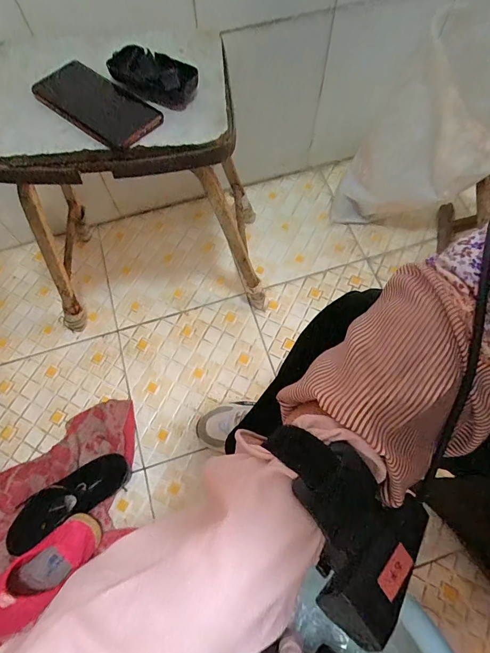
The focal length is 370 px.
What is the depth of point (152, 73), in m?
0.41
